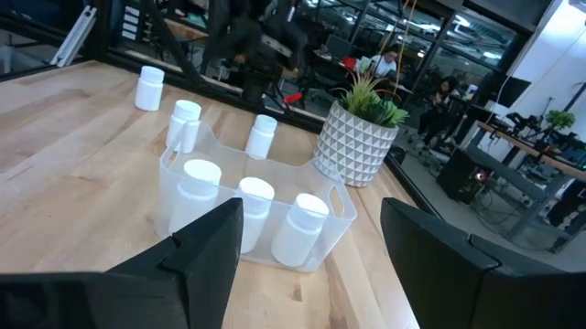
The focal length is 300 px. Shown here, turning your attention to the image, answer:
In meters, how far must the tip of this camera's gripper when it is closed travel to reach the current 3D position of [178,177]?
0.185

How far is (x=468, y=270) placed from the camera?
6.7 centimetres

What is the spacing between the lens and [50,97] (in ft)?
1.475

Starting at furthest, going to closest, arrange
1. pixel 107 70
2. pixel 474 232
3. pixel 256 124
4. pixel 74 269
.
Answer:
pixel 474 232 → pixel 107 70 → pixel 256 124 → pixel 74 269

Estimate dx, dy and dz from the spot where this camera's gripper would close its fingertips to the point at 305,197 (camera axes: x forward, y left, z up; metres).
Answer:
(0.199, -0.005, -0.016)

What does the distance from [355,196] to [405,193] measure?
6.06 inches

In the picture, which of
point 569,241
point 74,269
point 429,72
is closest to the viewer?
point 74,269

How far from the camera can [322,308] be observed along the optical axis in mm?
288

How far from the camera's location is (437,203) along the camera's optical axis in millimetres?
2932

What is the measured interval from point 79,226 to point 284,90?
0.556m

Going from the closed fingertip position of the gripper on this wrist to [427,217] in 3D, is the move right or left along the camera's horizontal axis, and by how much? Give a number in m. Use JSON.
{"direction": "right", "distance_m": 0.031}

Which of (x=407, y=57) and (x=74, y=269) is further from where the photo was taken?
(x=407, y=57)

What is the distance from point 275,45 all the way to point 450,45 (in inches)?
191.16

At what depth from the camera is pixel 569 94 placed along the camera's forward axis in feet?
12.848

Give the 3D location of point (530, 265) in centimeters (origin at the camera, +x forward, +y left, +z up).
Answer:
(6.3, -5.1, -2.2)

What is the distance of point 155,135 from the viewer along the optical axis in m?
0.463

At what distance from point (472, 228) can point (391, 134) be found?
2679 millimetres

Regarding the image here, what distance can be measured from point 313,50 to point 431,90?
1738mm

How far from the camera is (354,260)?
37.1 centimetres

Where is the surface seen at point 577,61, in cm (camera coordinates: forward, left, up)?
(385.6, -374.6, 133.7)

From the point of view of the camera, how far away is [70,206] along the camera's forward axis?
285 mm

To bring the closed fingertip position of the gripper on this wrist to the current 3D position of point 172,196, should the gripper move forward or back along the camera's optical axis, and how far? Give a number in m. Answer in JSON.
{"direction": "forward", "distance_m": 0.161}

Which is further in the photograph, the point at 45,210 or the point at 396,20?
the point at 396,20

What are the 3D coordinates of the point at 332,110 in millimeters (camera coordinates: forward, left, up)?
(547, -78, 99)

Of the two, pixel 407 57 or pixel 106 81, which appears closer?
pixel 106 81

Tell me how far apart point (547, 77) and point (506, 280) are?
17.654 ft

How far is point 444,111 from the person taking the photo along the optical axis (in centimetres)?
360.0
